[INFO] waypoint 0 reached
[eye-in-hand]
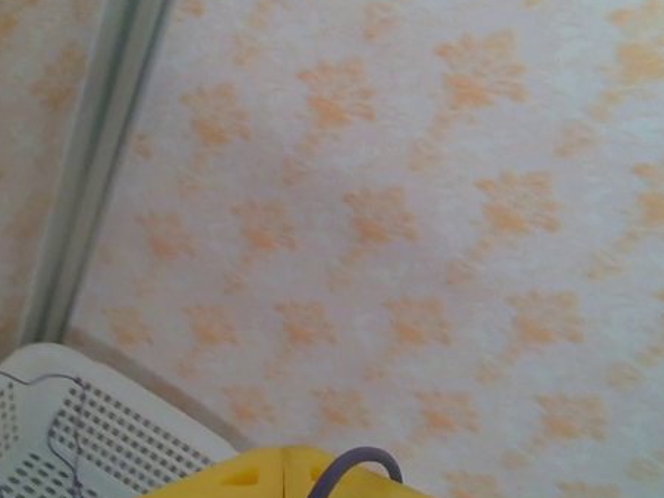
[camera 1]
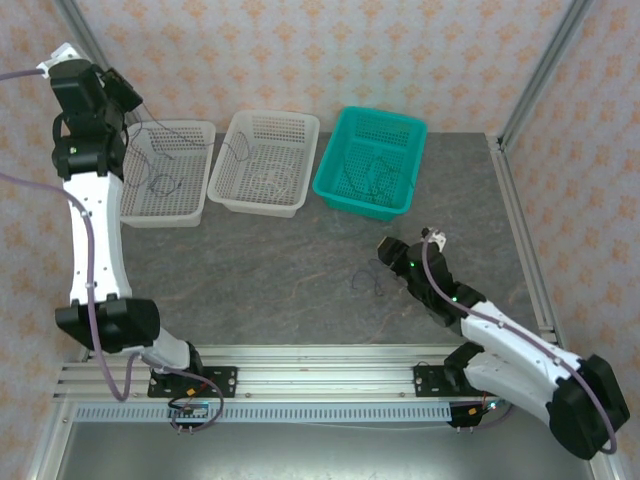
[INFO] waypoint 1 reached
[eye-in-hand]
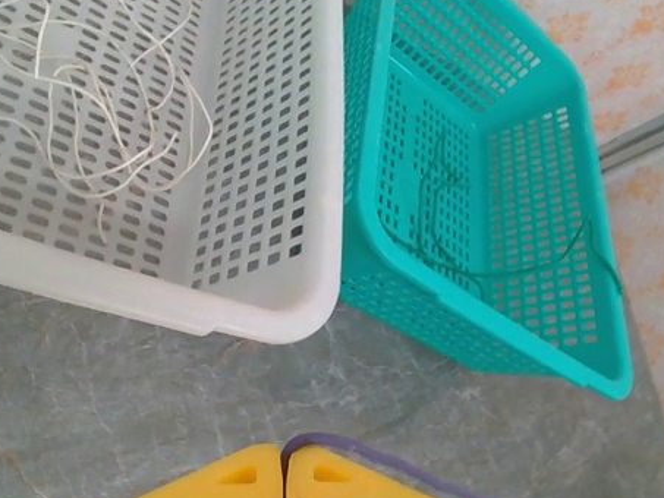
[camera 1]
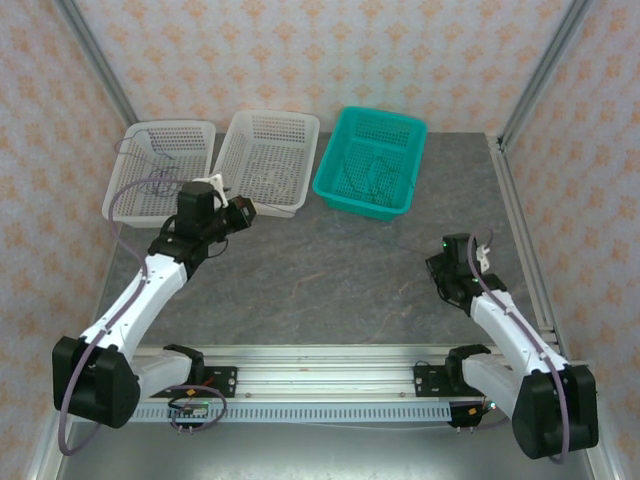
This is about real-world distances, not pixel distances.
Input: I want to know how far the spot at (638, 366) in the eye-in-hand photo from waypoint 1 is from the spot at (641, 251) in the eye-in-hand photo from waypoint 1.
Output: 20.9 cm
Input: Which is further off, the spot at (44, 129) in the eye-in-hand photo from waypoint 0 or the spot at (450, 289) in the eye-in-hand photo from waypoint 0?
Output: the spot at (450, 289) in the eye-in-hand photo from waypoint 0
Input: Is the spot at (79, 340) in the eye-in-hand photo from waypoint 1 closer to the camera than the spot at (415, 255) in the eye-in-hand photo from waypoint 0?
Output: yes
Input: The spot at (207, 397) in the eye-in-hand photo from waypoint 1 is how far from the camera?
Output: 31.3 cm
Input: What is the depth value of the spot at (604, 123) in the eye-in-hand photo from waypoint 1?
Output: 82.2 cm
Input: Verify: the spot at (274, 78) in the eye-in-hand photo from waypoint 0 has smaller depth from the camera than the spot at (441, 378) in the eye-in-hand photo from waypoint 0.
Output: yes
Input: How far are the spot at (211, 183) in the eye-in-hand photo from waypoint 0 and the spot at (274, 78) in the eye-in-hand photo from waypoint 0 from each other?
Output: 10.2 cm
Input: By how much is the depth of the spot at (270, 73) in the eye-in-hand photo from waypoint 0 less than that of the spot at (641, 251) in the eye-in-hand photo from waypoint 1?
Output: 42.9 cm
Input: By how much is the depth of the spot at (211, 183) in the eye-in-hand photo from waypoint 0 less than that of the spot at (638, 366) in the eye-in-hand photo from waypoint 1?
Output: 23.2 cm
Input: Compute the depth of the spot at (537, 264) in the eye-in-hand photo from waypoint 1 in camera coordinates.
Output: 50.1 cm
